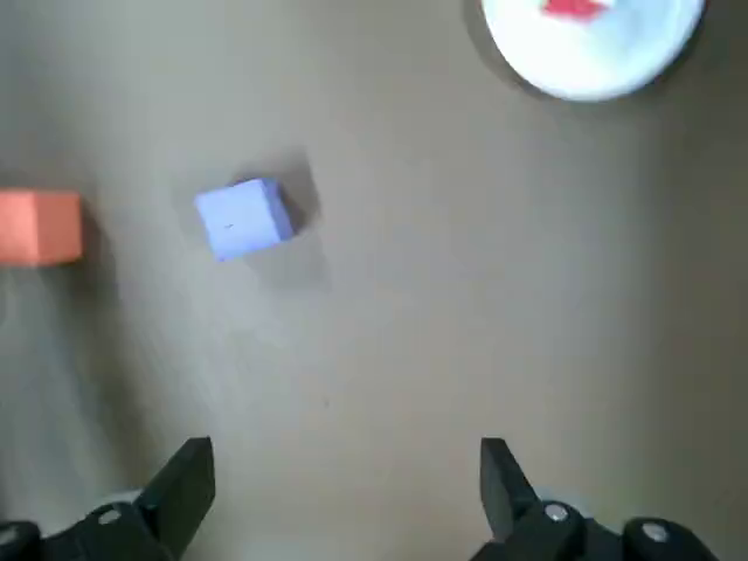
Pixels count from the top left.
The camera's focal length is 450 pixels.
Operator: Always grabbing the rightmost remaining item in view, which of the orange foam block at (40, 222) or the purple block at (246, 215) gets picked second?
Robot: the orange foam block
Operator: Suppose the purple block at (246, 215) stays put and the orange foam block at (40, 222) gets nudged away from it. Seen from the camera, does the orange foam block at (40, 222) slide left or right?
Robot: left
